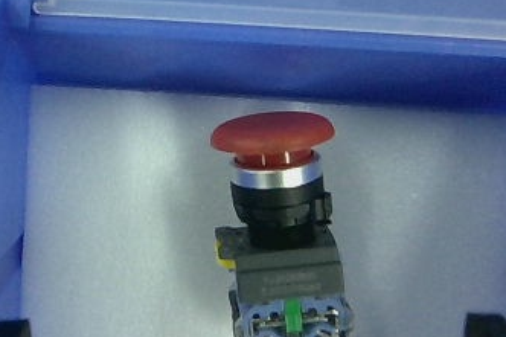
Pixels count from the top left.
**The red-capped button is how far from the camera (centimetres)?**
21.5 centimeters

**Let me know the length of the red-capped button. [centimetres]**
3.9 centimeters

